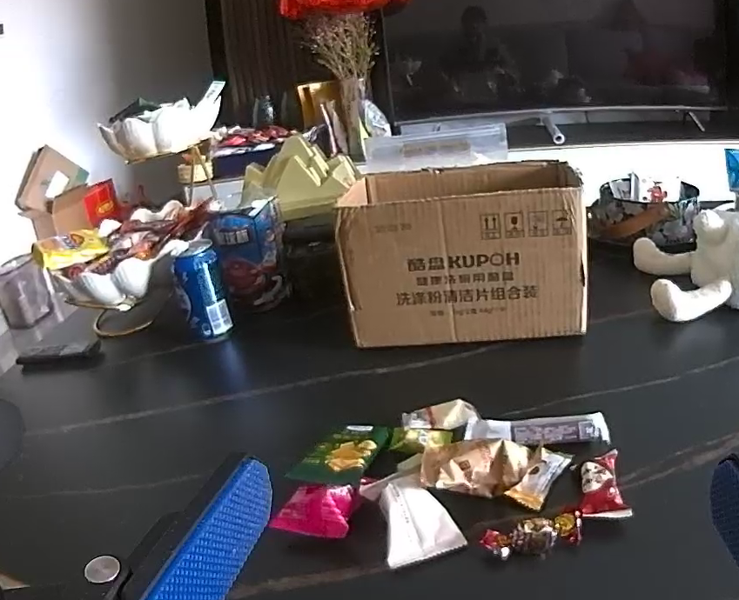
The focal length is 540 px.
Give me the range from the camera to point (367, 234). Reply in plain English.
19.5 inches or so.
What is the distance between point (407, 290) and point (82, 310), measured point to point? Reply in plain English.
I'd say 24.1 inches.
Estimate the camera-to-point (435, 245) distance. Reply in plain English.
19.1 inches from the camera.
